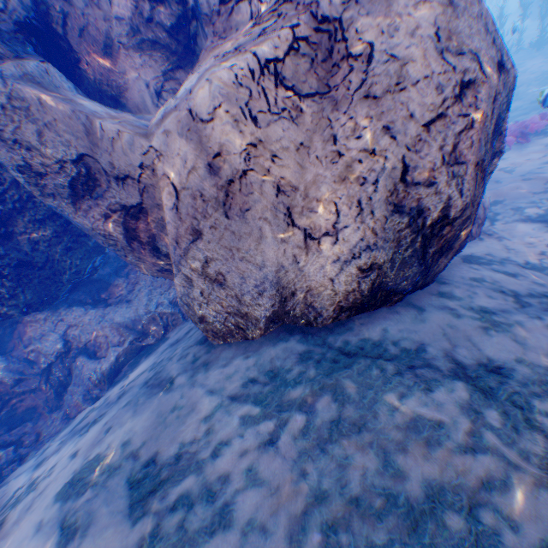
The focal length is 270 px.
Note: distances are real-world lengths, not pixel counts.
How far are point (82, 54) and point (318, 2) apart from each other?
362cm

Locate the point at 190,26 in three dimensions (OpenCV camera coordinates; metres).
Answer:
(-1.30, -3.86, 4.26)

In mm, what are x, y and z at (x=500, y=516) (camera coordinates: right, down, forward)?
(1286, 1378, 1556)

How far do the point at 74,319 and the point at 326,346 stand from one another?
563 cm

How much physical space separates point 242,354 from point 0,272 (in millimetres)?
4332

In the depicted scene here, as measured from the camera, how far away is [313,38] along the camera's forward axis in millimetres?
2750

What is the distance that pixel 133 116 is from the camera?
3.95 metres

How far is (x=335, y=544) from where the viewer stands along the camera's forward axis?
5.12ft

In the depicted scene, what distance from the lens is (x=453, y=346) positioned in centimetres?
254

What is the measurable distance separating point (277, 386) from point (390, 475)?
1.05 metres

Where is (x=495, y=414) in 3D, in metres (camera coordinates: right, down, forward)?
(1.62, 1.03, 2.01)

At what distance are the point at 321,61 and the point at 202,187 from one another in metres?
1.79

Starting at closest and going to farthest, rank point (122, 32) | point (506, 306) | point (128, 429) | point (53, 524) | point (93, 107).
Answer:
point (53, 524)
point (128, 429)
point (506, 306)
point (93, 107)
point (122, 32)

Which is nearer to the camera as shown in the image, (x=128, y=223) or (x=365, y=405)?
(x=365, y=405)

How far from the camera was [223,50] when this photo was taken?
326 cm

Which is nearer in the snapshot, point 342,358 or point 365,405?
point 365,405

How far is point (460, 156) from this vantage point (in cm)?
258

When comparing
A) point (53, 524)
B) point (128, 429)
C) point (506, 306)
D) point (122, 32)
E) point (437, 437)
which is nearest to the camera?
point (437, 437)

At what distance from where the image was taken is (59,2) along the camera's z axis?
3.80m

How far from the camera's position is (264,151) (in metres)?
2.82

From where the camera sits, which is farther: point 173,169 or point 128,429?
point 173,169

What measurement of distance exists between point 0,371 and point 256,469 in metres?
6.07

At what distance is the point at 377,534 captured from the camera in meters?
1.56
